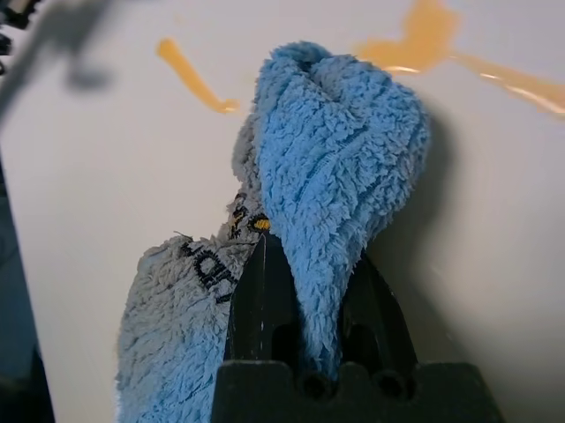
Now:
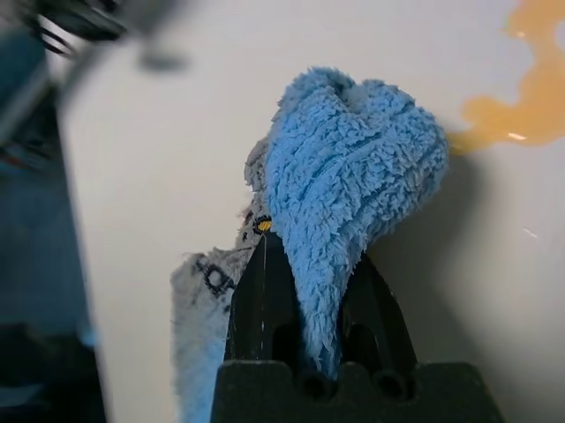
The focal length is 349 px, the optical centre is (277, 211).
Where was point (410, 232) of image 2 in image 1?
hidden
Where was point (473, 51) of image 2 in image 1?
out of view
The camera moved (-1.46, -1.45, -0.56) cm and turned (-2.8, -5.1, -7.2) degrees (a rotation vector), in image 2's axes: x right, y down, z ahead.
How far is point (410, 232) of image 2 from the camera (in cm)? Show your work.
Same point in image 1: hidden, so can't triangulate
Depth ≈ 14.0 cm
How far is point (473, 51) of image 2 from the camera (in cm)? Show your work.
Same point in image 1: out of view, so can't triangulate
Depth ≈ 14.8 cm
